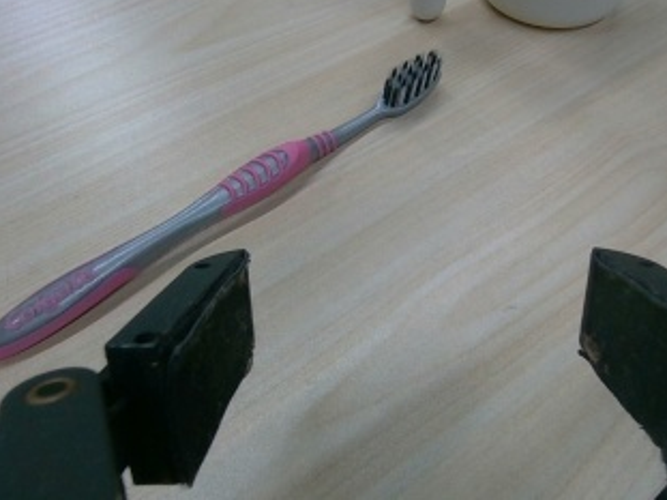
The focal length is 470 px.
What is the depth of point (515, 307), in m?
0.144
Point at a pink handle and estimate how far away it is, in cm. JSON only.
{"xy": [267, 172], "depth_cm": 16.3}
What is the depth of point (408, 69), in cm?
18.8
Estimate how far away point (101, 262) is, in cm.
14.6
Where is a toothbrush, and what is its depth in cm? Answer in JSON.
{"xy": [80, 290], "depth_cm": 14.1}
